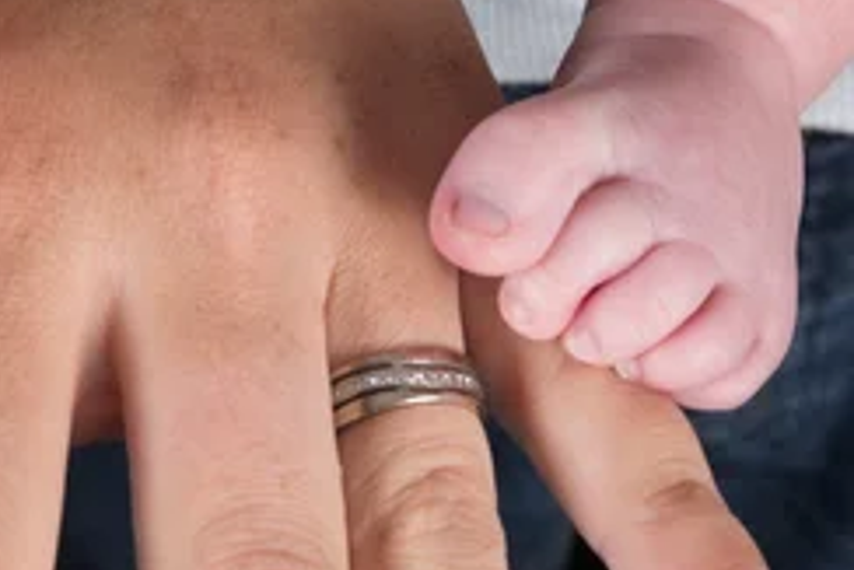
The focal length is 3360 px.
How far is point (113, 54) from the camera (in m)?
0.446
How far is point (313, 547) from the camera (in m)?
0.404
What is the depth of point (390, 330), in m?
0.437
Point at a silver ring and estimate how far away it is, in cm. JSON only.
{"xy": [404, 386], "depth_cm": 42.9}
